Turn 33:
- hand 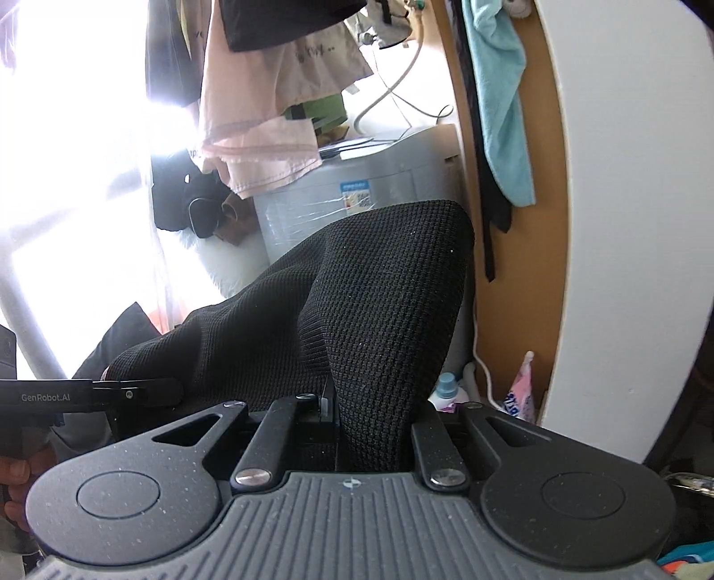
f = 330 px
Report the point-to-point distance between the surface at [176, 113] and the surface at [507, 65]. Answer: 0.842 m
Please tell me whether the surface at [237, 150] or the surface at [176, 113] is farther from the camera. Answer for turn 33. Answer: the surface at [176, 113]
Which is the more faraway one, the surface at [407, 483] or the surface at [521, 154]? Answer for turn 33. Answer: the surface at [521, 154]
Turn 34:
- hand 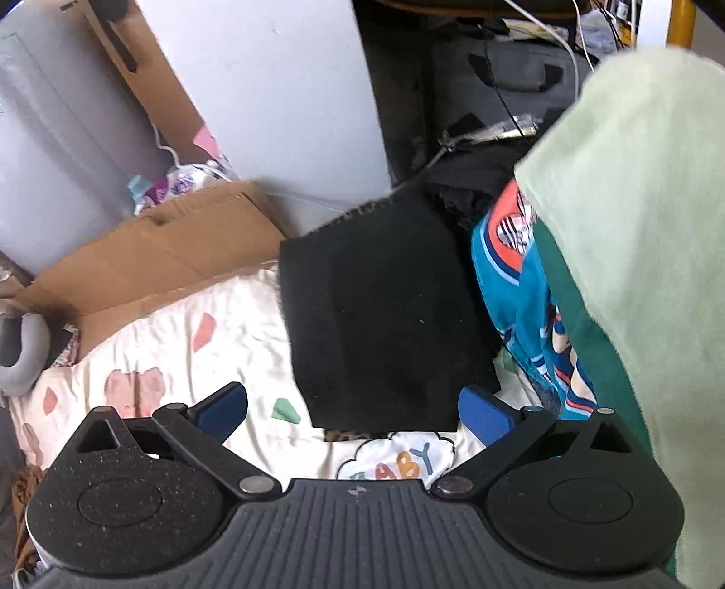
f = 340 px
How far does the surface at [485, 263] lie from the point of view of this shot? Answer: 0.407 m
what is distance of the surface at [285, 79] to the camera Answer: 0.362 m
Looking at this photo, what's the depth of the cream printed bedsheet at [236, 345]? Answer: 0.589 m
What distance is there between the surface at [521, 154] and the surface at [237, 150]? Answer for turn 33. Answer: 0.560 m
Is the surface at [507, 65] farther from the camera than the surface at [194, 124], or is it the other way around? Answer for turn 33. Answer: the surface at [194, 124]
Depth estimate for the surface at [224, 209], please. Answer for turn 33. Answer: 0.878 m
